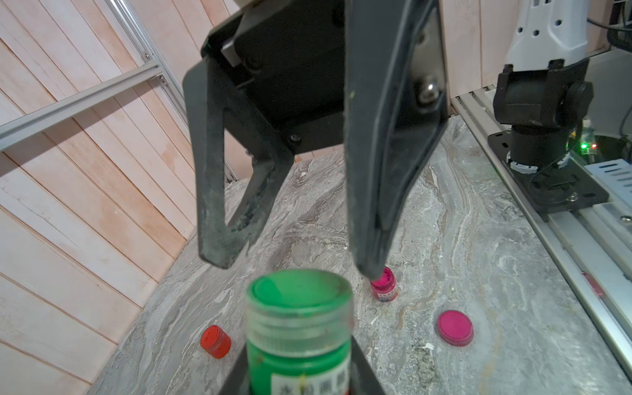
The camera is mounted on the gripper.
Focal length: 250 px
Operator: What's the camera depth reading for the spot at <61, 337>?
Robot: 407 millimeters
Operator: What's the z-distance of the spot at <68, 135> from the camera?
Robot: 476 millimeters
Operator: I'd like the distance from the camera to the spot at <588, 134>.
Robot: 390 millimeters
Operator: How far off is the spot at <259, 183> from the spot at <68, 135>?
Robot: 600 millimeters
